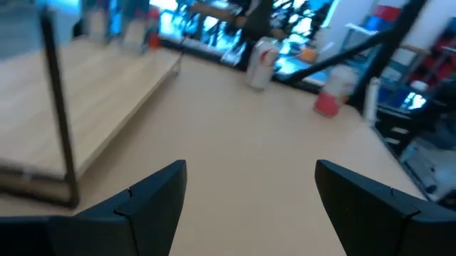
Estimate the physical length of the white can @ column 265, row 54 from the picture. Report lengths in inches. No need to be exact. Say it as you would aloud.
five inches
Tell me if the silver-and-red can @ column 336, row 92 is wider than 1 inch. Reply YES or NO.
YES
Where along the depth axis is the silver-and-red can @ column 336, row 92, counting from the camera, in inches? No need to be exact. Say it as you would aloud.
twenty-two inches
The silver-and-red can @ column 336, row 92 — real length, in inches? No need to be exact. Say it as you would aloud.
five inches
